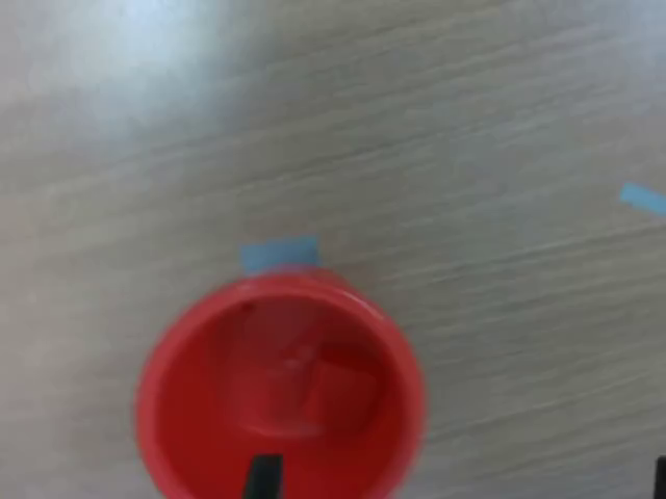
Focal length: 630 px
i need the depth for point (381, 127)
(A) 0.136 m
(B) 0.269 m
B
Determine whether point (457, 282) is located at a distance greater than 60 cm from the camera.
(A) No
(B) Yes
A
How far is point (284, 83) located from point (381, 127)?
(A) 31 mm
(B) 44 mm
B
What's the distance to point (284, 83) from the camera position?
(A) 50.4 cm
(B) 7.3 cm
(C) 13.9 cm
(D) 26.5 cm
D
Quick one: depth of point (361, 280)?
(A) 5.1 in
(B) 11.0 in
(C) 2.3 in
B
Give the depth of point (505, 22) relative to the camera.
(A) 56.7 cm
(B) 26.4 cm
B
